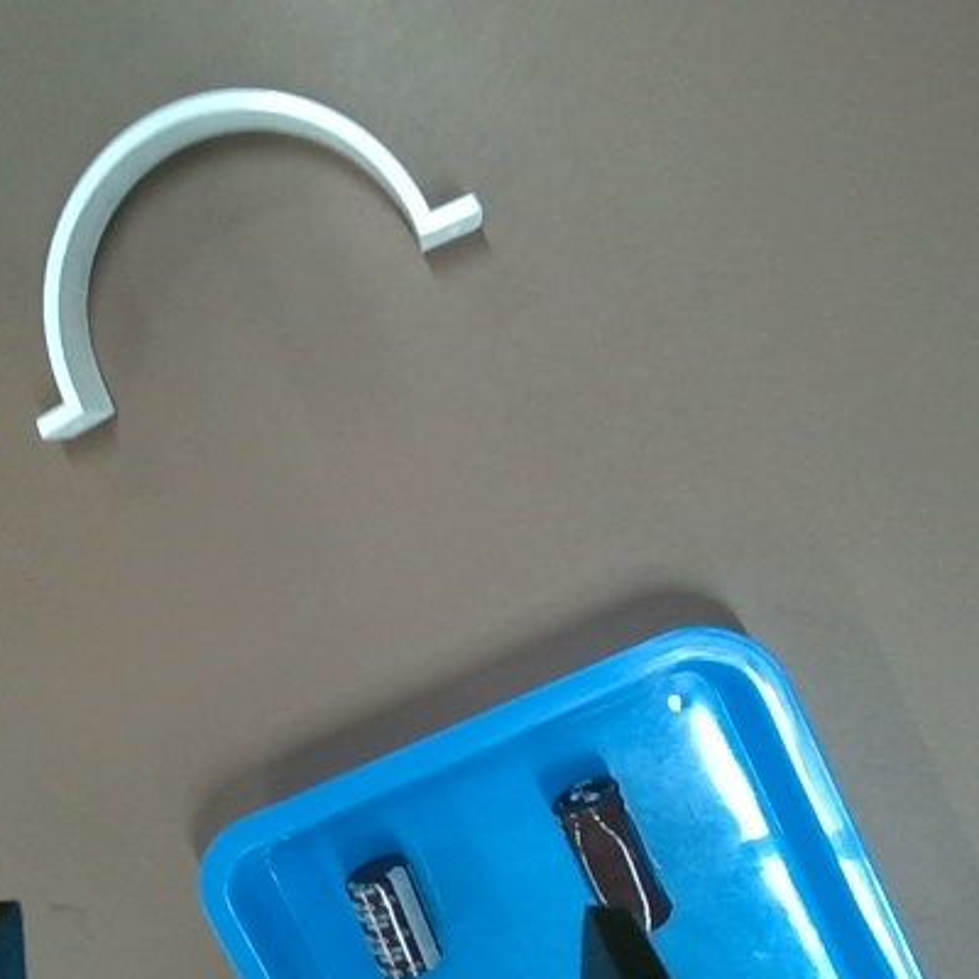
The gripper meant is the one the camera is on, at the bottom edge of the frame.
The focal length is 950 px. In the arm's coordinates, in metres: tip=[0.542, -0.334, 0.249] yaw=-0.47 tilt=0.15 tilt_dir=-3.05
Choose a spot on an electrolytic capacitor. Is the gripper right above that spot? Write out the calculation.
Electrolytic capacitor: at (385, 894)
Spot straight below the gripper: (411, 643)
Offset right in the picture: about -0.010 m
Offset up in the picture: about -0.104 m
Picture right, in the arm's axes = (cos(yaw), sin(yaw)) = (cos(-0.47), sin(-0.47)) = (0.892, -0.453)
Picture up, in the arm's axes = (-sin(yaw), cos(yaw)) = (0.453, 0.892)
Move = offset right * picture right + offset up * picture up = -0.010 * (0.892, -0.453) + (-0.104) * (0.453, 0.892) = (-0.056, -0.088) m
Goal = tip + move = (0.542, -0.334) + (-0.056, -0.088) = (0.486, -0.422) m
Distance to move = sqrt((-0.056)^2 + (-0.088)^2) = 0.104 m
Lined up (within 0.02 m)? 0.104 >= 0.02, so no
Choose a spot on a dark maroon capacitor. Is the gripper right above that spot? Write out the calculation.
Dark maroon capacitor: at (608, 845)
Spot straight below the gripper: (411, 643)
Offset right in the picture: about 0.082 m
Offset up in the picture: about -0.077 m
Picture right, in the arm's axes = (cos(yaw), sin(yaw)) = (cos(-0.47), sin(-0.47)) = (0.892, -0.453)
Picture up, in the arm's axes = (-sin(yaw), cos(yaw)) = (0.453, 0.892)
Move = offset right * picture right + offset up * picture up = 0.082 * (0.892, -0.453) + (-0.077) * (0.453, 0.892) = (0.038, -0.106) m
Goal = tip + move = (0.542, -0.334) + (0.038, -0.106) = (0.580, -0.440) m
Distance to move = sqrt(0.038^2 + (-0.106)^2) = 0.113 m
Lined up (within 0.02 m)? 0.113 >= 0.02, so no
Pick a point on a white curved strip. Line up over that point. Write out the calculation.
White curved strip: at (221, 111)
Spot straight below the gripper: (411, 643)
Offset right in the picture: about -0.069 m
Offset up in the picture: about 0.214 m
Picture right, in the arm's axes = (cos(yaw), sin(yaw)) = (cos(-0.47), sin(-0.47)) = (0.892, -0.453)
Picture up, in the arm's axes = (-sin(yaw), cos(yaw)) = (0.453, 0.892)
Move = offset right * picture right + offset up * picture up = -0.069 * (0.892, -0.453) + 0.214 * (0.453, 0.892) = (0.035, 0.222) m
Goal = tip + move = (0.542, -0.334) + (0.035, 0.222) = (0.577, -0.112) m
Distance to move = sqrt(0.035^2 + 0.222^2) = 0.225 m
Lined up before moving (within 0.02 m)? 0.225 >= 0.02, so no
